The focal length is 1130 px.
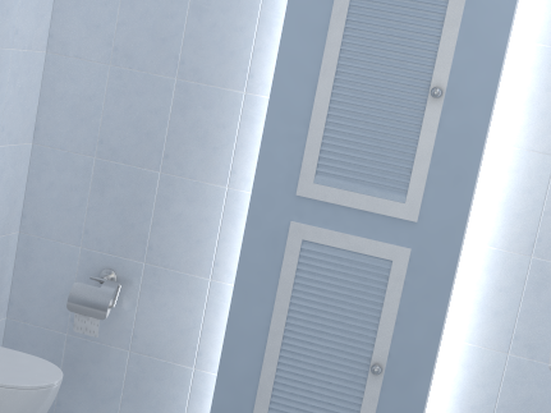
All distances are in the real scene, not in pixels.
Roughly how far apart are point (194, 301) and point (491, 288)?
104cm

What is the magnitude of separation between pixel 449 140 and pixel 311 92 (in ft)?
1.52

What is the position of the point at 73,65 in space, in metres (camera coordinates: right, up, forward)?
(-0.72, 0.50, 4.05)

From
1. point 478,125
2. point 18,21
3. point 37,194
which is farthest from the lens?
point 37,194

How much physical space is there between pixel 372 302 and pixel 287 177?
490 millimetres

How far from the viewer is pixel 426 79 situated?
139 inches

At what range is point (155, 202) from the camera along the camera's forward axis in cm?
402

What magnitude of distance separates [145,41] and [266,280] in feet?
3.13

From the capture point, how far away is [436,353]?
3.61 metres

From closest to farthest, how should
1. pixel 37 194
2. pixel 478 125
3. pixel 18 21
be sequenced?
pixel 478 125, pixel 18 21, pixel 37 194

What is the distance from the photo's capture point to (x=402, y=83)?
356 centimetres

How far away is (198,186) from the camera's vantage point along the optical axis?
397 centimetres

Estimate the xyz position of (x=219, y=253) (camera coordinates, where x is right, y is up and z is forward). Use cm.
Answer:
(-20, -17, 398)

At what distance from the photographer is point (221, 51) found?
3.91m

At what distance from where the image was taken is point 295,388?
3.74m

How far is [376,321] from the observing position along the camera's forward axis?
12.0 ft

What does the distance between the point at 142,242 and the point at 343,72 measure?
99 cm

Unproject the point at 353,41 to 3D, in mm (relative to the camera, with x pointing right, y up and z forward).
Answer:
(243, 515, 3582)

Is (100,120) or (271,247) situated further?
(100,120)

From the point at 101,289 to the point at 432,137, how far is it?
4.22 feet

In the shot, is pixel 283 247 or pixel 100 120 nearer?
pixel 283 247

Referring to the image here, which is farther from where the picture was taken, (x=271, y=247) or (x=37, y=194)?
(x=37, y=194)

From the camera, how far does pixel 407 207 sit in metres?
3.58
